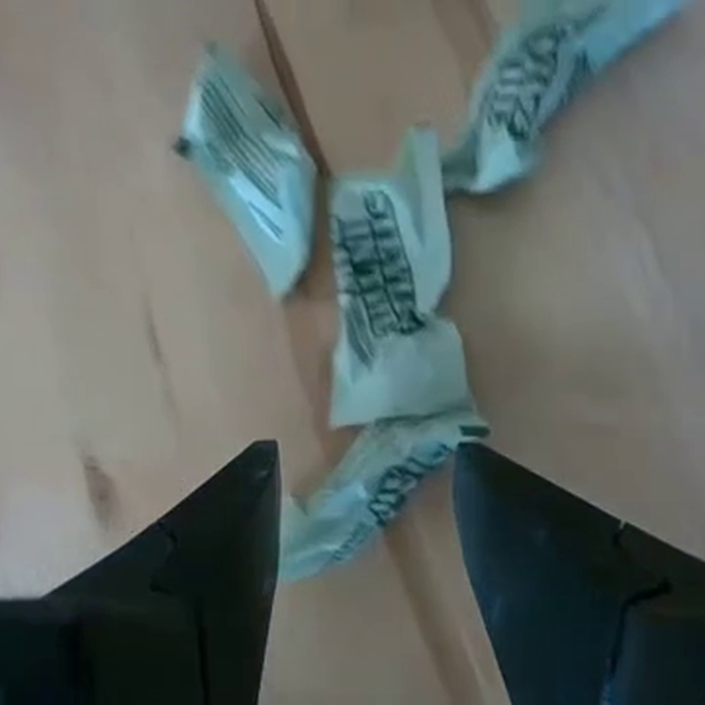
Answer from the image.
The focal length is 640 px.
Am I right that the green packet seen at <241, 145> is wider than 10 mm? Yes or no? Yes.
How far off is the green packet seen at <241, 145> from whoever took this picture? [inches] 5.6
